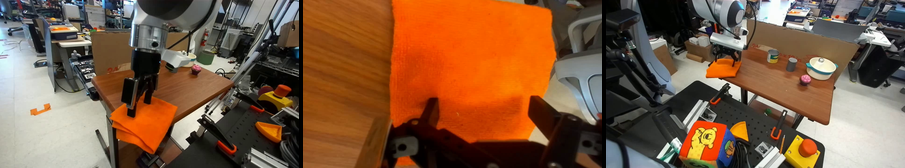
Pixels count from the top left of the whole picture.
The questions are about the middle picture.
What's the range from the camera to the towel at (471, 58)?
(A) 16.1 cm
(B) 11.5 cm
A
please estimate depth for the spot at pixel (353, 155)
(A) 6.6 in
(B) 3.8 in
A
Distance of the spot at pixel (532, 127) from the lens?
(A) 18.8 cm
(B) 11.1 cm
A
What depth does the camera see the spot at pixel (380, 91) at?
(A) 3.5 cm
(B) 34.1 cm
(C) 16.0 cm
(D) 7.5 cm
C
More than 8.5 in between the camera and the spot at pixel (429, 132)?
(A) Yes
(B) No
B
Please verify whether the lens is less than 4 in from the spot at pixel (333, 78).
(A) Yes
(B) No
B
